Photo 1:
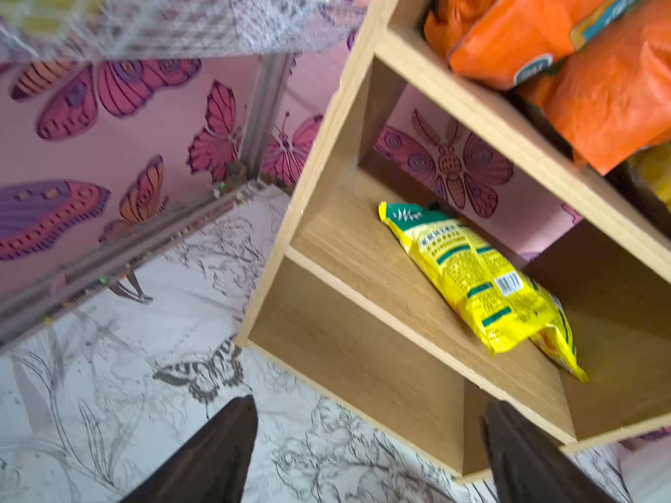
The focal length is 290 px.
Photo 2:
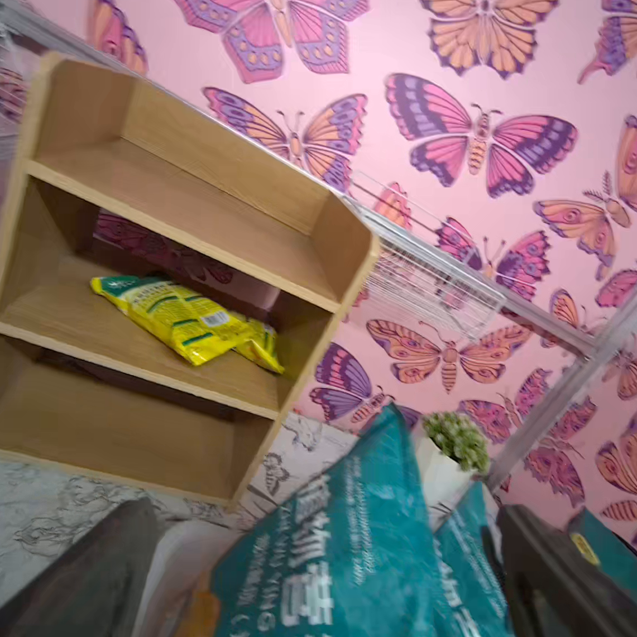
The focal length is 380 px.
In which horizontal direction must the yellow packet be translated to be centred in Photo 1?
left

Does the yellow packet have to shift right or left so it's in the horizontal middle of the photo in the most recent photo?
right

